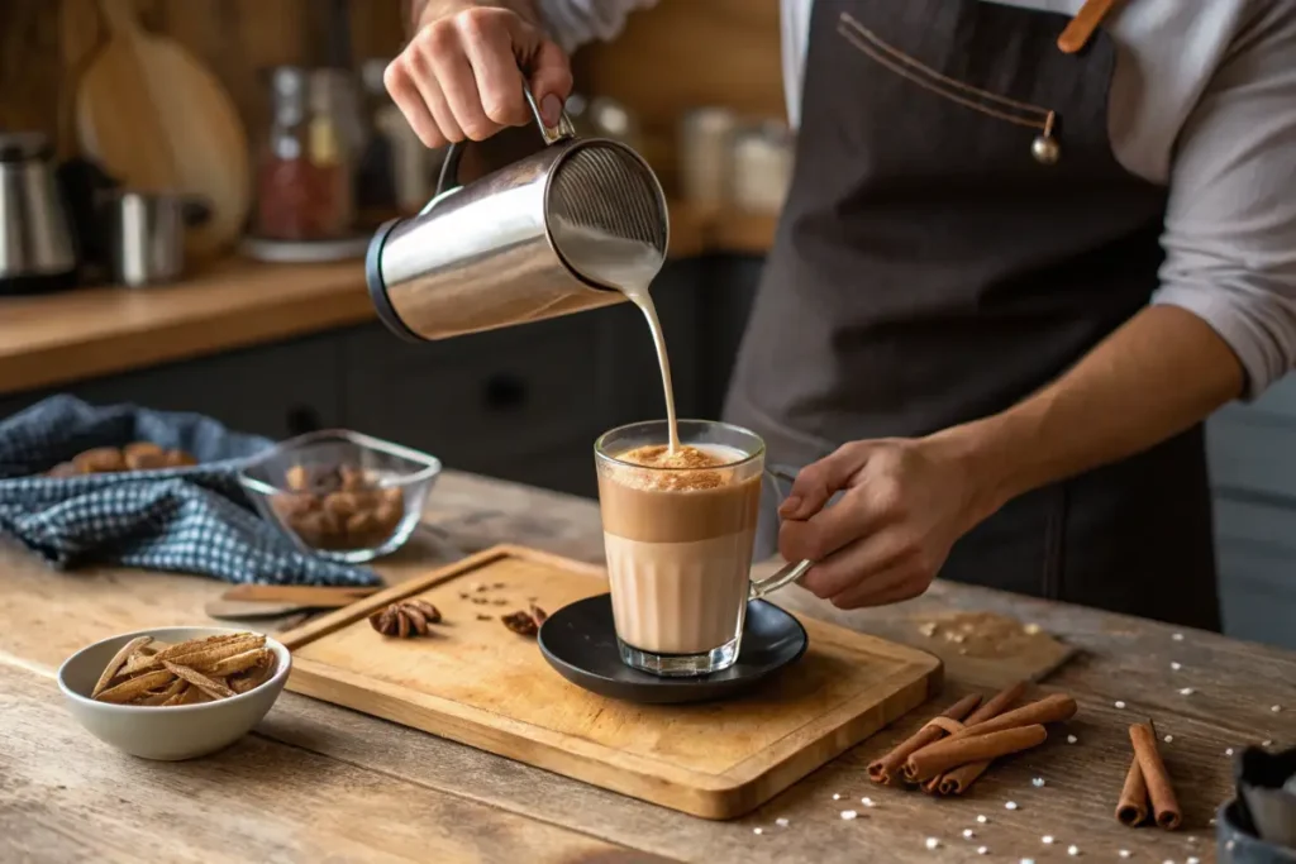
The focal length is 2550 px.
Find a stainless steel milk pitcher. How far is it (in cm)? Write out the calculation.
Pixel: (522, 239)
Opposite edges: (371, 294), (661, 191)
Span in pixels = sqrt((661 - 371)^2 + (294 - 191)^2) = 308 px
Real span ≈ 15.9 cm
Distance from the camera = focal length * real span / span in pixels = 2550 * 15.9 / 308 = 131.6 cm
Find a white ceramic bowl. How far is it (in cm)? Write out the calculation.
Pixel: (167, 720)
Opposite edges: (63, 695), (274, 702)
Span in pixels = sqrt((274 - 63)^2 + (702 - 695)^2) = 211 px
Real span ≈ 9.9 cm
Distance from the camera = focal length * real span / span in pixels = 2550 * 9.9 / 211 = 119.6 cm
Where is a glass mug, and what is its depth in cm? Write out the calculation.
Pixel: (682, 547)
Opposite edges: (682, 420), (685, 673)
Span in pixels = sqrt((685 - 682)^2 + (673 - 420)^2) = 253 px
Real span ≈ 12.8 cm
Distance from the camera = focal length * real span / span in pixels = 2550 * 12.8 / 253 = 129.0 cm
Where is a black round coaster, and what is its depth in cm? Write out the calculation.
Pixel: (611, 678)
Opposite edges: (542, 652), (801, 654)
Span in pixels = sqrt((801 - 542)^2 + (654 - 652)^2) = 259 px
Real span ≈ 13.2 cm
Distance from the camera = focal length * real span / span in pixels = 2550 * 13.2 / 259 = 130.0 cm
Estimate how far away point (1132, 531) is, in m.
1.67
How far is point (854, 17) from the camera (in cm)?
165.6
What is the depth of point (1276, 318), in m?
1.49
